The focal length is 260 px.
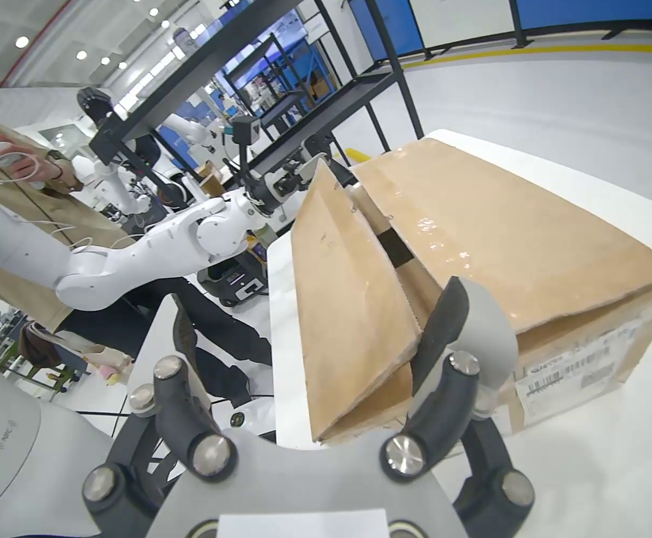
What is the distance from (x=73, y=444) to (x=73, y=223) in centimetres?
63.9

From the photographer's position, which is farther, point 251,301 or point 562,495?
point 251,301

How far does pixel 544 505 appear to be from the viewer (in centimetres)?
20.3

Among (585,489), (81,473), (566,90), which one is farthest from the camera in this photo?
(566,90)

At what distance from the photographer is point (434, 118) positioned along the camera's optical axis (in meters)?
2.08

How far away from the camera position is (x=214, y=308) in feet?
3.38

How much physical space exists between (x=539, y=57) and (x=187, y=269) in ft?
9.31

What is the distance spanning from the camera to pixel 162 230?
46.2cm

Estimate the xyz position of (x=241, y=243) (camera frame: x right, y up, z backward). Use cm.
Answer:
(-16.5, 4.0, -48.9)

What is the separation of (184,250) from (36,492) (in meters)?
0.38

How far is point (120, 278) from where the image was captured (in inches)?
19.40

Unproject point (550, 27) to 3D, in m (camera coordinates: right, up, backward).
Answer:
(1.768, 1.901, -1.863)

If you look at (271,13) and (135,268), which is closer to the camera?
(135,268)

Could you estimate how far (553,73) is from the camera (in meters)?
1.64

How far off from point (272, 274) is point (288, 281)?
74mm

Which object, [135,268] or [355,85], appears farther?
[355,85]

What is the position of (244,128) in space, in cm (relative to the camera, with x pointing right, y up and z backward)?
(-12.6, 20.7, -38.4)

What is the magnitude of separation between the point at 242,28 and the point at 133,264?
66.5 cm

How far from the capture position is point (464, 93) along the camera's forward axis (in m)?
2.07

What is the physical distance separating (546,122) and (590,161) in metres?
0.45

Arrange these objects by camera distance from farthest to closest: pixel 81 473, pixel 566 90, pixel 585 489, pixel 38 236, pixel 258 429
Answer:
pixel 566 90 > pixel 258 429 > pixel 38 236 > pixel 81 473 > pixel 585 489

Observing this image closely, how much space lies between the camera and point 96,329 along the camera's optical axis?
0.72 metres

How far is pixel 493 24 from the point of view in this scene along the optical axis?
2.17 m
